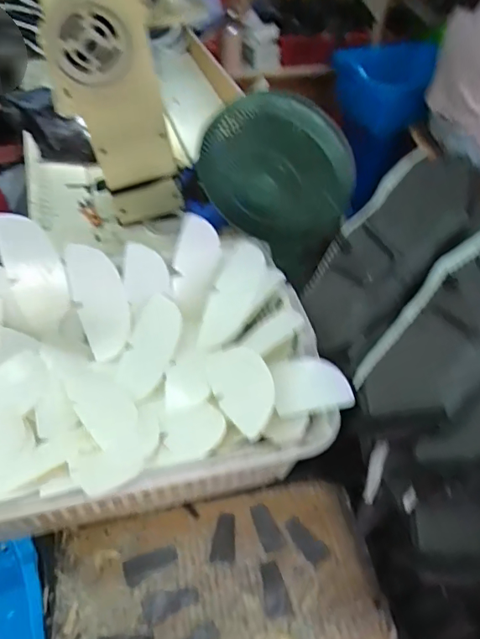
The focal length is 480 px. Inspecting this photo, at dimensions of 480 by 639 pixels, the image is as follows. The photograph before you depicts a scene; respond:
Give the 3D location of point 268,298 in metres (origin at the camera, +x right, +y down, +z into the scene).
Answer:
(0.037, -0.028, 0.628)

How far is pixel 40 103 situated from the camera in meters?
1.267

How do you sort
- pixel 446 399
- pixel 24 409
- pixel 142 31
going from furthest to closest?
1. pixel 142 31
2. pixel 24 409
3. pixel 446 399

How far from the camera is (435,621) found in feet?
1.523

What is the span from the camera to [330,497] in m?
0.563

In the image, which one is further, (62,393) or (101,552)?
(62,393)

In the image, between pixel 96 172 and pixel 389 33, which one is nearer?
pixel 96 172

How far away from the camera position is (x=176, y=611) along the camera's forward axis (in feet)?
1.591

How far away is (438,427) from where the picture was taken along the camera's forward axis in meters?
0.425

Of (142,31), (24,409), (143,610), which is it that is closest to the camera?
(143,610)

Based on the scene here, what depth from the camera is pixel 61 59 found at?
0.683 metres

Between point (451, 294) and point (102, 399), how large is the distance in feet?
1.415

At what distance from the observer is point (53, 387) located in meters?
0.625

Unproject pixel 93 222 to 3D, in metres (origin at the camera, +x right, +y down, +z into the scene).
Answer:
(-0.297, -0.197, 0.977)

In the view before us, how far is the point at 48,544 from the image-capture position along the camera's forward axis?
53.1 cm

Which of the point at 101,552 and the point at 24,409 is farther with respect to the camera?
the point at 24,409

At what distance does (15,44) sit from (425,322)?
194.4cm

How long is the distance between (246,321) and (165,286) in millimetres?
133

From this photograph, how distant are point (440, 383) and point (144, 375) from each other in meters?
0.362

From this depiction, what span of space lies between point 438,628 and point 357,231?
16.66 inches

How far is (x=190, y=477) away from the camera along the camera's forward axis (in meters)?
0.453

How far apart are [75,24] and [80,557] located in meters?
0.649

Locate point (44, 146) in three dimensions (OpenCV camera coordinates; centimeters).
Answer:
(-48.6, -43.0, 119.4)
